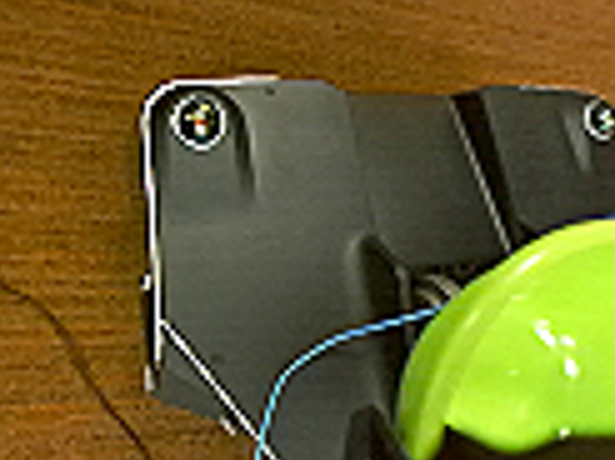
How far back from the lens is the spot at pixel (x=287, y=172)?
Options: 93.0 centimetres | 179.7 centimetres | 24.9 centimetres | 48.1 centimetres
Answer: 48.1 centimetres
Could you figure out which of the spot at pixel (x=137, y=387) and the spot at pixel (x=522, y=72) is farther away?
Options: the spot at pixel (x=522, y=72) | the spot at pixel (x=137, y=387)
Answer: the spot at pixel (x=522, y=72)
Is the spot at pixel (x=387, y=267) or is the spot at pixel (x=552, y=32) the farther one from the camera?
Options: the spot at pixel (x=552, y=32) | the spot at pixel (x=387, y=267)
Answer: the spot at pixel (x=552, y=32)
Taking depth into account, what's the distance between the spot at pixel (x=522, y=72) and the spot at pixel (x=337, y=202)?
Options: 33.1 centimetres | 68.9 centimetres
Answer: 68.9 centimetres
